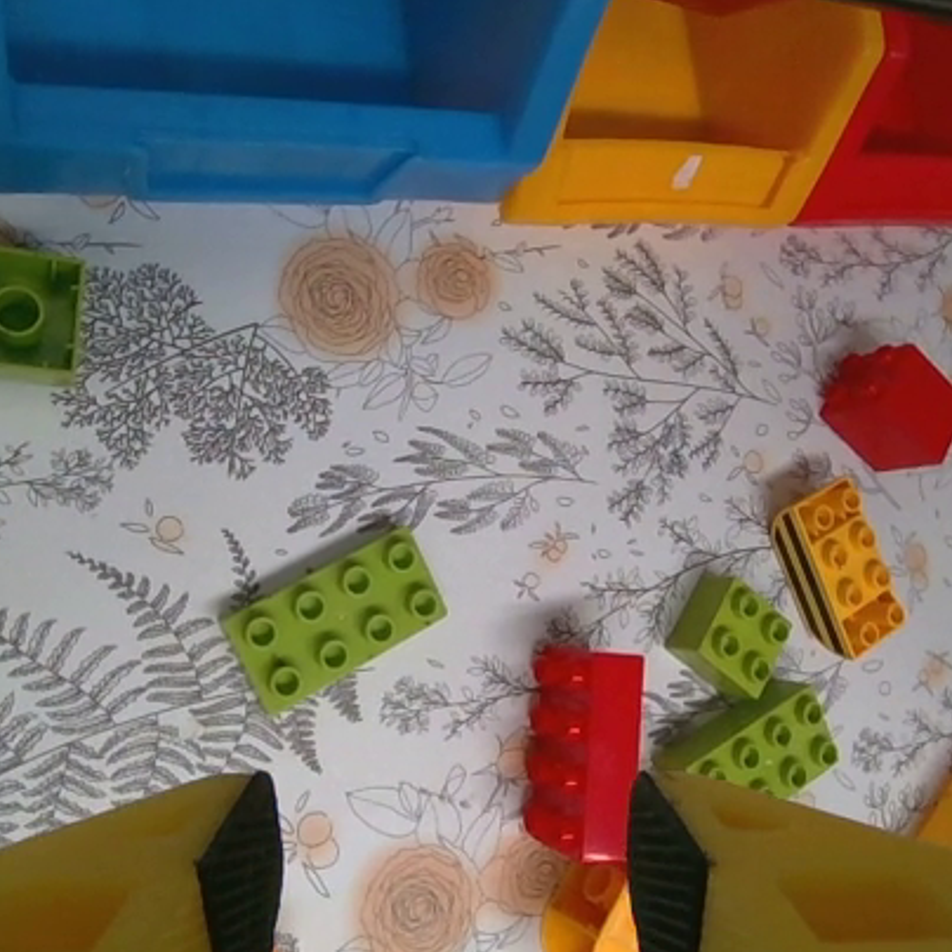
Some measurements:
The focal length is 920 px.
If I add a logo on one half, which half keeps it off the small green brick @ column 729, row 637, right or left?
left
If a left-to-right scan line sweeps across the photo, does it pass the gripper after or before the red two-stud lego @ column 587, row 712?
before
